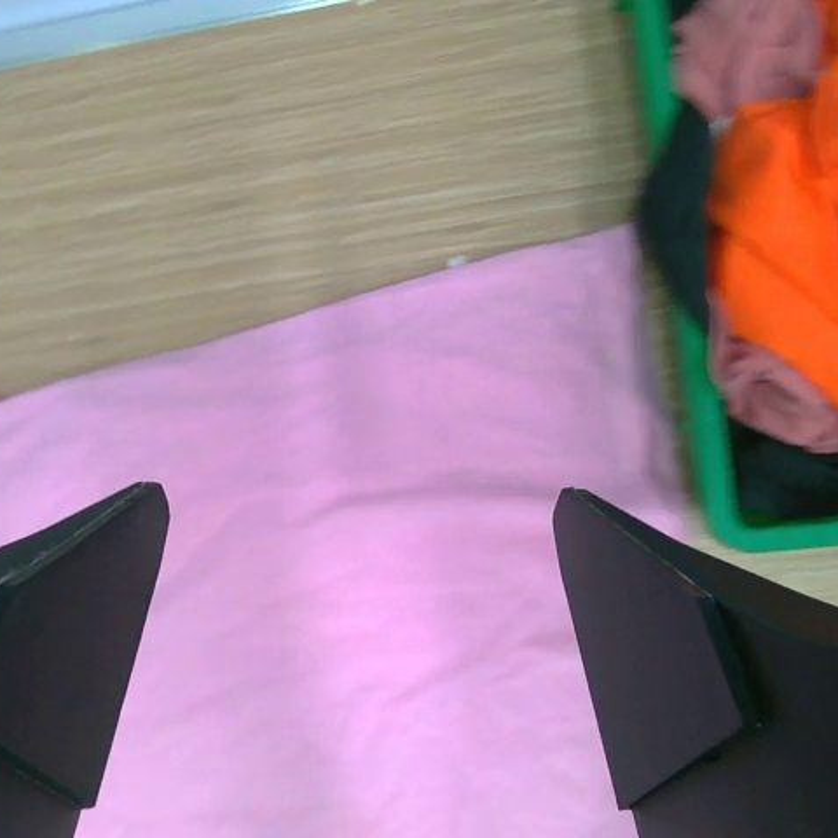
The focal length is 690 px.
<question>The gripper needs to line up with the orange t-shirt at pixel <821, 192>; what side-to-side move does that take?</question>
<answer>right: 22.5 cm</answer>
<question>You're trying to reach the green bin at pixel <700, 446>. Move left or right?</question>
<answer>right</answer>
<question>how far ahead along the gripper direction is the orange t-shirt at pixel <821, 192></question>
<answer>21.8 cm</answer>
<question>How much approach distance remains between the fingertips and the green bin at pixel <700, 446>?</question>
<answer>11.8 cm</answer>
